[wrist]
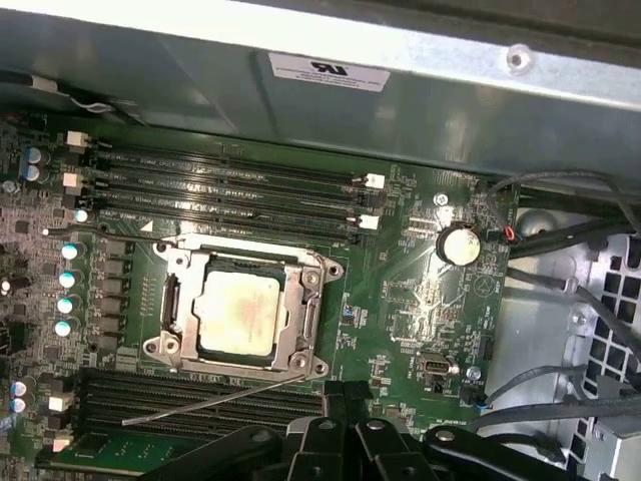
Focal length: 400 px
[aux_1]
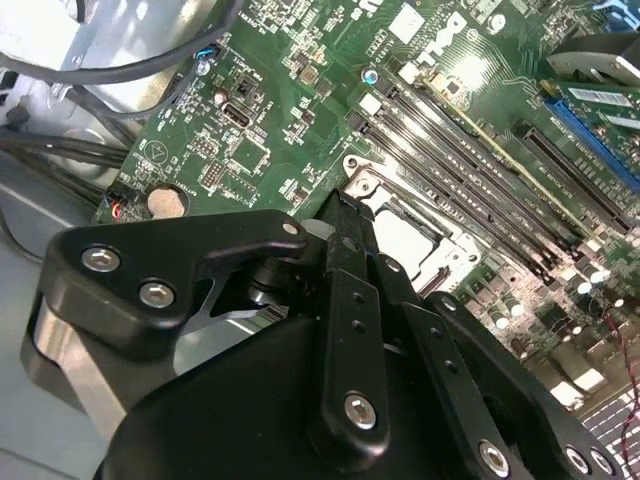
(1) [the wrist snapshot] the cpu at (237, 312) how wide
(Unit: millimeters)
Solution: 46
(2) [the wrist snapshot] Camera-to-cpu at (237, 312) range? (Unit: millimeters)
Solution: 213
